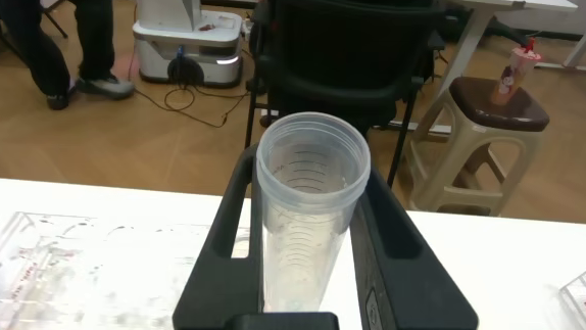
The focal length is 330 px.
- camera distance difference the point at [542, 26] vs the point at [135, 64]: 1.07 m
- the point at [79, 154] distance to camera: 1.38 m
- depth reading for the point at [9, 130]: 1.43 m
- the point at [356, 57] depth value: 0.92 m
